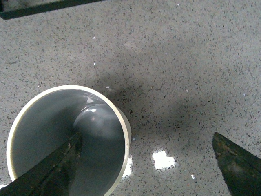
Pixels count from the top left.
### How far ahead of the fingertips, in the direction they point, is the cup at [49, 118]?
35 millimeters.

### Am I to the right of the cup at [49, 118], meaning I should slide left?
Yes.

